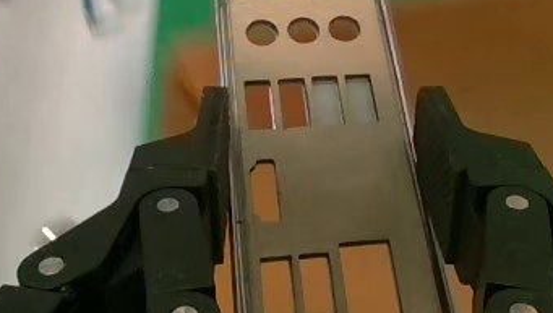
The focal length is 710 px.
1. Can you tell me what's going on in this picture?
A black two-fingered gripper is positioned around a flat metal-coloured panel with round and rectangular cutouts, above a blurry orange-brown and white background.
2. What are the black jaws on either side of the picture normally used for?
They are used for gripping and holding objects.
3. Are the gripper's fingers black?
Yes, they're black.
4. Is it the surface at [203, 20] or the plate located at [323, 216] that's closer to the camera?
the plate located at [323, 216]
